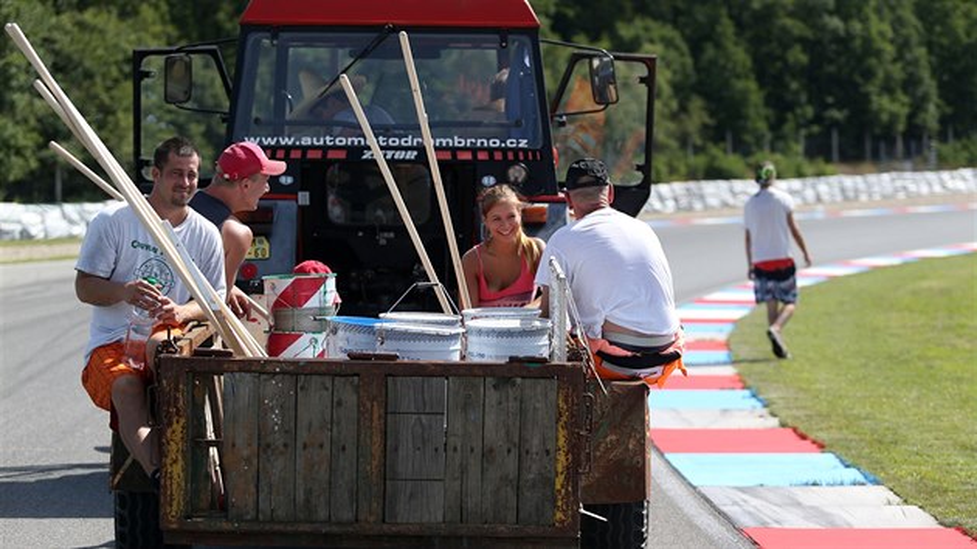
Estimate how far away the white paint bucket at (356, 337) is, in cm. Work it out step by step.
Opposite edges: (325, 337), (377, 337)
Real size: about 18.7 cm
Size in the image = 377 - 325 = 52 px
Focal length: about 3070 px
Depth = focal length * real size / size in the image = 3070 * 18.7 / 52 = 1104.0 cm
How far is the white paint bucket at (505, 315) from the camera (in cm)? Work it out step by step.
Opposite edges: (461, 314), (540, 312)
Real size: about 30.8 cm
Size in the image = sqrt((540 - 461)^2 + (314 - 312)^2) = 79 px
Depth = focal length * real size / size in the image = 3070 * 30.8 / 79 = 1196.9 cm
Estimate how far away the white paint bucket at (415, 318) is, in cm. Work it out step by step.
Opposite edges: (379, 315), (461, 320)
Real size: about 30.3 cm
Size in the image = sqrt((461 - 379)^2 + (320 - 315)^2) = 82 px
Depth = focal length * real size / size in the image = 3070 * 30.3 / 82 = 1134.4 cm
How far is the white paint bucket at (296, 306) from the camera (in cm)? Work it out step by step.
Opposite edges: (264, 299), (339, 299)
Real size: about 29.7 cm
Size in the image = 339 - 264 = 75 px
Depth = focal length * real size / size in the image = 3070 * 29.7 / 75 = 1215.7 cm
